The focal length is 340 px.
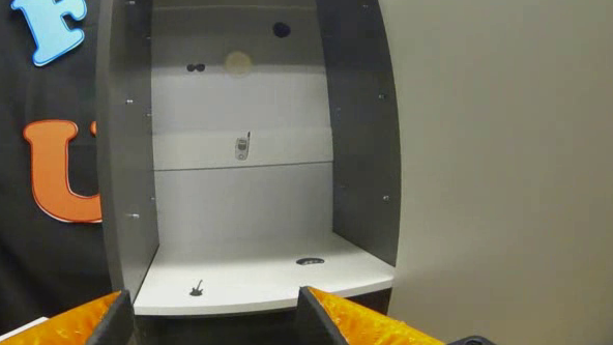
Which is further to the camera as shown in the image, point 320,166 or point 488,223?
point 320,166

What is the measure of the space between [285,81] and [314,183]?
0.237 metres

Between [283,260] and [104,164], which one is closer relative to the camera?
[104,164]

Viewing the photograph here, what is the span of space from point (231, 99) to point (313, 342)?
55.1cm

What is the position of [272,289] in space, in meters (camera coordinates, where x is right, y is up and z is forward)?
(-0.036, -0.169, 0.399)

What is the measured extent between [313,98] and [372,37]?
229 millimetres

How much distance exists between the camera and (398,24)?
365mm

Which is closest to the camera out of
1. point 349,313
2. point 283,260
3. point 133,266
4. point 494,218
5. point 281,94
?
point 349,313

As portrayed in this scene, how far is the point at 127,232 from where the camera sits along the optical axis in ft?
1.091

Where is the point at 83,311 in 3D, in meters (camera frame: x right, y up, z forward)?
(-0.086, -0.069, 0.103)

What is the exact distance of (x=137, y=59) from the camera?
414 millimetres

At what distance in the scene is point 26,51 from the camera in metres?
0.603

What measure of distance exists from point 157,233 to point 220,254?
0.133 meters

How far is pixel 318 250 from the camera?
22.03 inches

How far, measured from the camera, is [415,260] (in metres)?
0.377

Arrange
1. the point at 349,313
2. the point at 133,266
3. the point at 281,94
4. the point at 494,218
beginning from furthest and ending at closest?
the point at 281,94 → the point at 133,266 → the point at 494,218 → the point at 349,313

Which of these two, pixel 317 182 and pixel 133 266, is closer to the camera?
pixel 133 266

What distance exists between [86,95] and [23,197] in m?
0.347

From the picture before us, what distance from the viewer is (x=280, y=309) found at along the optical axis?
14.64 inches

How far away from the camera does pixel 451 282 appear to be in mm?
310

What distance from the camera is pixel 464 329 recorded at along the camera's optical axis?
27.7 centimetres

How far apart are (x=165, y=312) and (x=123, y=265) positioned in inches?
3.12

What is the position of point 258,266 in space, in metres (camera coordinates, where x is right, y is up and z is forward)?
(-0.067, -0.163, 0.482)
